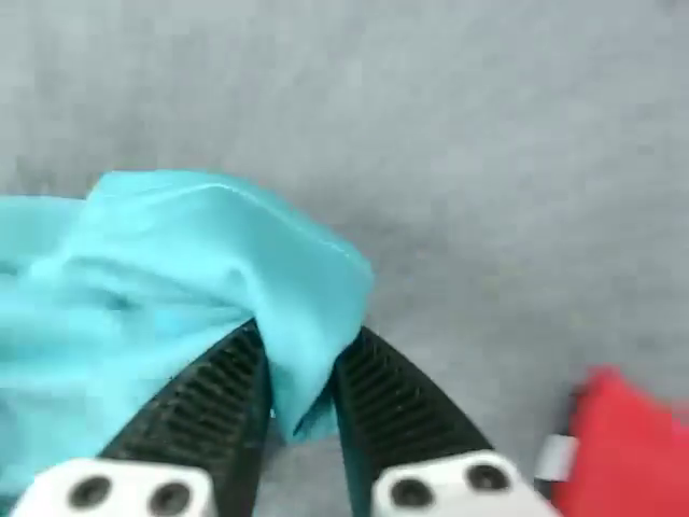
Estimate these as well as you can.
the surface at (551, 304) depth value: 10 inches.
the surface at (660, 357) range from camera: 10 inches.
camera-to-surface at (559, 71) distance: 10 inches.
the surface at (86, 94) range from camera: 10 inches.
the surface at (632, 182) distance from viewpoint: 10 inches.
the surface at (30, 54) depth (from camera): 10 inches.
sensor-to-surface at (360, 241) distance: 10 inches.
